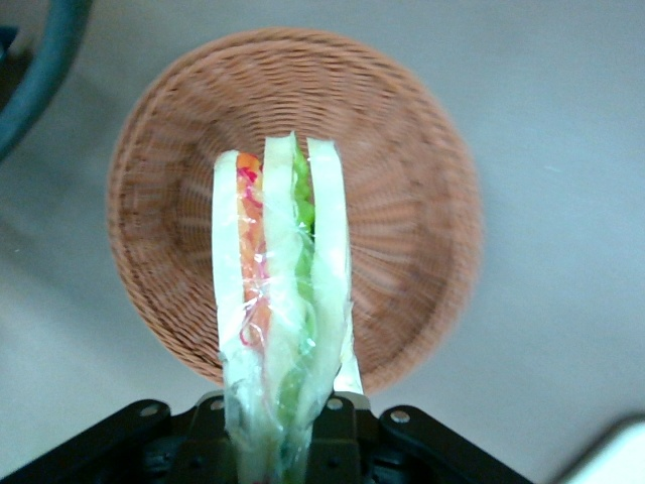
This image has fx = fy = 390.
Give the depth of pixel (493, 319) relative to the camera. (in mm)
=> 344 mm
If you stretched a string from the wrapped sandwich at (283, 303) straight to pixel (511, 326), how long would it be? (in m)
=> 0.284 m
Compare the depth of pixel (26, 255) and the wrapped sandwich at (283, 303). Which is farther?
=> pixel (26, 255)
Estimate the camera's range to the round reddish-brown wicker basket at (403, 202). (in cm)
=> 31.5 cm
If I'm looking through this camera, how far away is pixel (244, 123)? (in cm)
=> 32.2 cm
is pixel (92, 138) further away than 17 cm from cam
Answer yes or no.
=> yes
